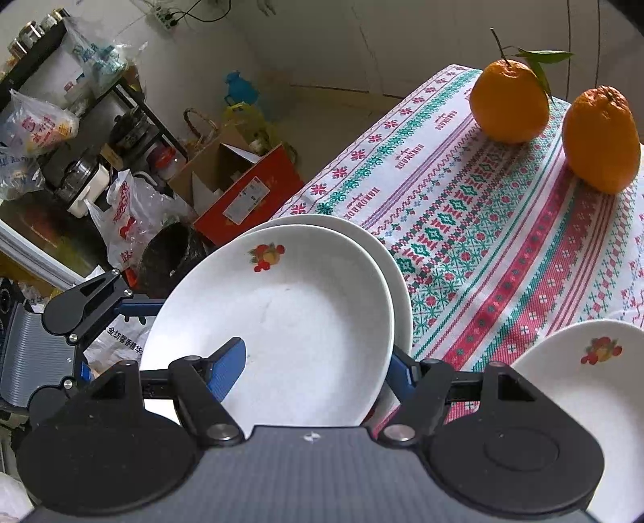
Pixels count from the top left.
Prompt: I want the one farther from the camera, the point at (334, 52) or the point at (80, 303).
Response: It's the point at (334, 52).

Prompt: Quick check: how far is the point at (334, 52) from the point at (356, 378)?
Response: About 1.313m.

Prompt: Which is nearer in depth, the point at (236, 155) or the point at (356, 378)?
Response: the point at (356, 378)

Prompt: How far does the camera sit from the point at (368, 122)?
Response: Somewhere near 1.168m.

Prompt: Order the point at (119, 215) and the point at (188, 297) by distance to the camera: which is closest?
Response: The nearer one is the point at (188, 297).

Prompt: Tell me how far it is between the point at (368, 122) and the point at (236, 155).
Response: Best guess: 0.615m.

